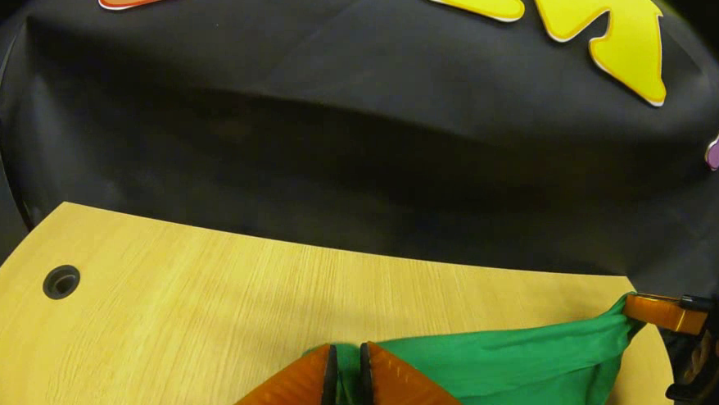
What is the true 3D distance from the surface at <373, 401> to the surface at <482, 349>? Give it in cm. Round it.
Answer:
Close to 16 centimeters.
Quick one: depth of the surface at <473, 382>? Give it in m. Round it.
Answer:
About 0.14 meters.
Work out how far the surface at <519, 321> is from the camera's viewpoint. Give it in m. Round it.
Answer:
It's 0.25 meters away.
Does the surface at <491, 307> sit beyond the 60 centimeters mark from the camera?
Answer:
No.
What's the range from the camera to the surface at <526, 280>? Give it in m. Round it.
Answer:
Its depth is about 0.32 meters.
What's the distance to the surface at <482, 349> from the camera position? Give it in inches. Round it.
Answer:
That's 7 inches.
